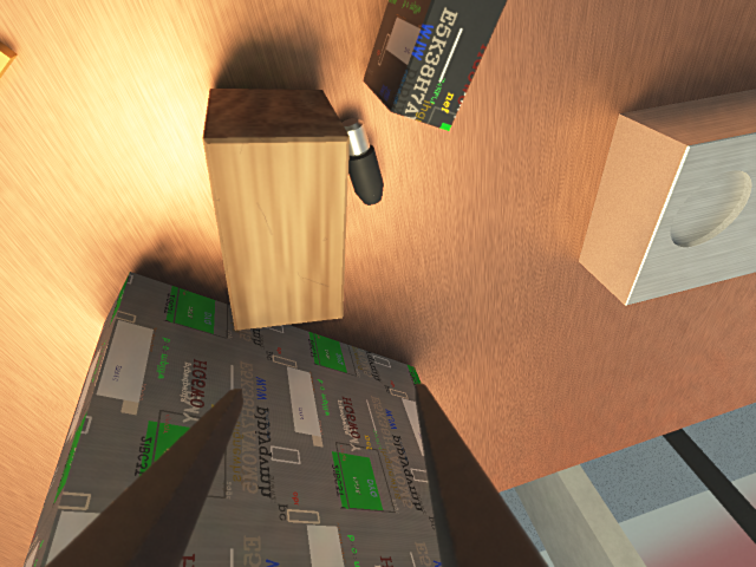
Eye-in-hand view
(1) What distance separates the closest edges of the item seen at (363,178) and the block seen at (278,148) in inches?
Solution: 0.2
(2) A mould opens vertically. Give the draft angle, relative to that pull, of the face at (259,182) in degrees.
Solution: 90
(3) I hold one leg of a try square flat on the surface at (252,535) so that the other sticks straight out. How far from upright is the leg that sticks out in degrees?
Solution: 90
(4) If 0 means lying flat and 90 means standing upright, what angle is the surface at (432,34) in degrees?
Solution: 0
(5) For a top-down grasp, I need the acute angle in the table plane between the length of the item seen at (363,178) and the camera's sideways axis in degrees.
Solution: 76
